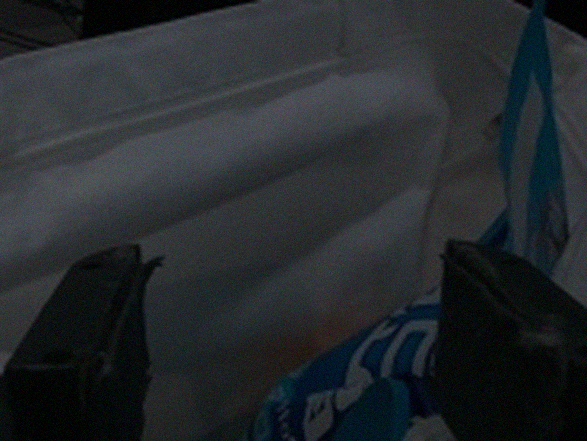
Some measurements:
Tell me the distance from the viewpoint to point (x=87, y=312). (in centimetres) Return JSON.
{"value_cm": 8.1}
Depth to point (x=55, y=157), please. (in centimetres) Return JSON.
{"value_cm": 22.6}
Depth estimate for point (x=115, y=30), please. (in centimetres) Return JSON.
{"value_cm": 163.3}
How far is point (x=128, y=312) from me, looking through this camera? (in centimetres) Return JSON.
{"value_cm": 8.7}
